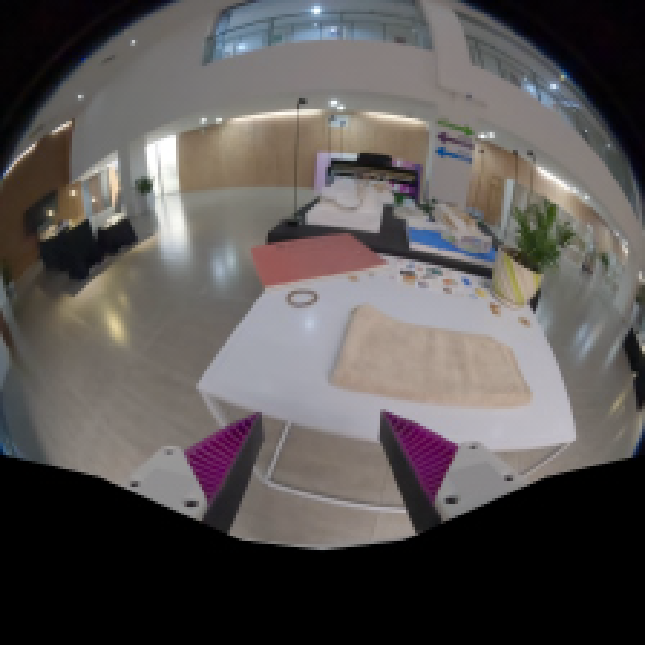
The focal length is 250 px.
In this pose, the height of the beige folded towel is 0.031 m.
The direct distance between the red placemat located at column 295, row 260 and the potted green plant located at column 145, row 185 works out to 5.526 m.
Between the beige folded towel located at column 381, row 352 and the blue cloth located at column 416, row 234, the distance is 0.746 m.
